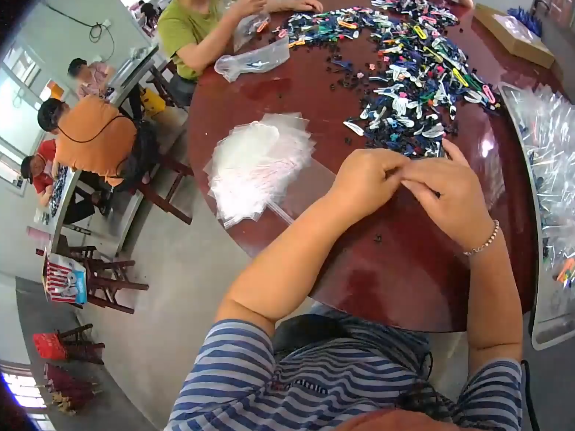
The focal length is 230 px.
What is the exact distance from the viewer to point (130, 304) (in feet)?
4.672

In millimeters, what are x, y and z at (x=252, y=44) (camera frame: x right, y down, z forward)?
(-139, -587, 617)

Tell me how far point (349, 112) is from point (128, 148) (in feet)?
3.391

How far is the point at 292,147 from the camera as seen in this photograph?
411mm

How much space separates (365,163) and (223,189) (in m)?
0.273

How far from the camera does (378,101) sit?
392 mm

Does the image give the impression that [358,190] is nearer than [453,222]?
No

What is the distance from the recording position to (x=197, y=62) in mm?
605

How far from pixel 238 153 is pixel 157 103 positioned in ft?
7.036

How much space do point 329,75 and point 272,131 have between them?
0.205m

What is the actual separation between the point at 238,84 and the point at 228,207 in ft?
1.365

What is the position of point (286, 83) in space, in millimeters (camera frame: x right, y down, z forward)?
(-10, -324, 494)

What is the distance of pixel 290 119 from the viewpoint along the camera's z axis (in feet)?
1.435

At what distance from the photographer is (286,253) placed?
28.4 centimetres

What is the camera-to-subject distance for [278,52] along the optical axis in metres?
0.526

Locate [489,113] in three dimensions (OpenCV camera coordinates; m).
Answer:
(0.454, -0.239, 0.321)

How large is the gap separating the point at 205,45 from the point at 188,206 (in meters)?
1.152

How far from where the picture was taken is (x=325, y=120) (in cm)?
41.6

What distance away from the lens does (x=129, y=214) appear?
1528mm
